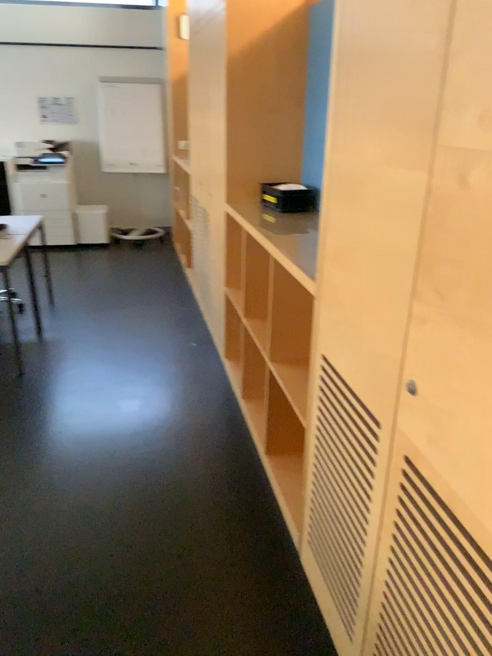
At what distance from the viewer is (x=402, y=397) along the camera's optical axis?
1.18m

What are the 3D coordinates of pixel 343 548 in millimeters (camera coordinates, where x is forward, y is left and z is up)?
(1639, -296, -685)

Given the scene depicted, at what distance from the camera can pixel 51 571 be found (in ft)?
6.49

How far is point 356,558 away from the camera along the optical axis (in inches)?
59.7

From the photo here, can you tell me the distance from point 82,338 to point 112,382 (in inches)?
29.0

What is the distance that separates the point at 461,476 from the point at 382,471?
327mm

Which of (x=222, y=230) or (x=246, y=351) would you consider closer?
(x=246, y=351)

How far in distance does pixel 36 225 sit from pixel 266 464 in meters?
2.68

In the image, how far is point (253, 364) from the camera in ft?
9.51

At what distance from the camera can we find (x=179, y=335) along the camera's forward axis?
158 inches

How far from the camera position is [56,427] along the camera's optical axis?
285 cm

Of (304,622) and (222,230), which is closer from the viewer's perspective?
(304,622)

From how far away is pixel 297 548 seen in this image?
2.07 meters

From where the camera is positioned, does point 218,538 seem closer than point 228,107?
Yes

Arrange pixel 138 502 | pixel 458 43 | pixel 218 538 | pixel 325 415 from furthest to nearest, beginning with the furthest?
1. pixel 138 502
2. pixel 218 538
3. pixel 325 415
4. pixel 458 43

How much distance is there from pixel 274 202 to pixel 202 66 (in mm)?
1584

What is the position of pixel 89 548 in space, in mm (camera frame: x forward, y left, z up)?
(2080, 593, -869)

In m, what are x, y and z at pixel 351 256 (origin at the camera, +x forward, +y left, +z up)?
(1.45, -0.28, 0.17)

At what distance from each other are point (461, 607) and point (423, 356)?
0.47m

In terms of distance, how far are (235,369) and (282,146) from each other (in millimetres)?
1357

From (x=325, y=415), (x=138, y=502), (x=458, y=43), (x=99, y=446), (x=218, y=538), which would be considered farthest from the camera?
(x=99, y=446)

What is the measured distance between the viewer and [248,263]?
9.59 feet

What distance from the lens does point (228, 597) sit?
1883 mm
